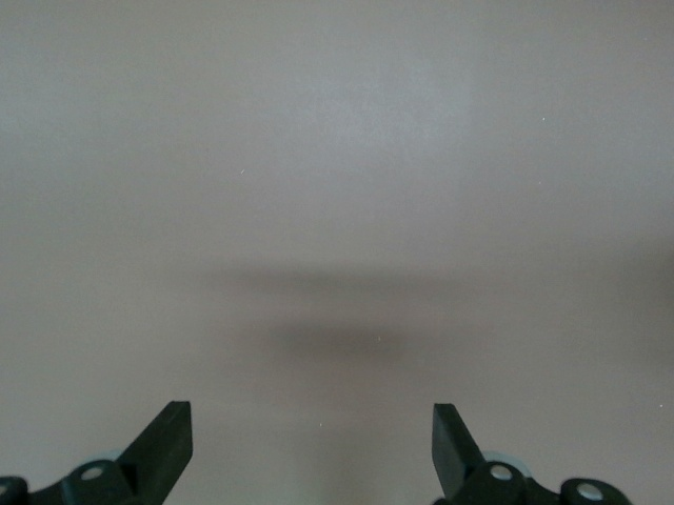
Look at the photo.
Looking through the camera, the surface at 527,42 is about 47.2 centimeters away.
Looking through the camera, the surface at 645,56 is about 46.8 centimeters away.
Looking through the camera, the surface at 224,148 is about 51.0 centimeters away.
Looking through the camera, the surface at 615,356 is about 52.9 centimeters away.
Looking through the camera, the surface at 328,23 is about 47.9 centimeters away.
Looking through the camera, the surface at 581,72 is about 47.4 centimeters away.
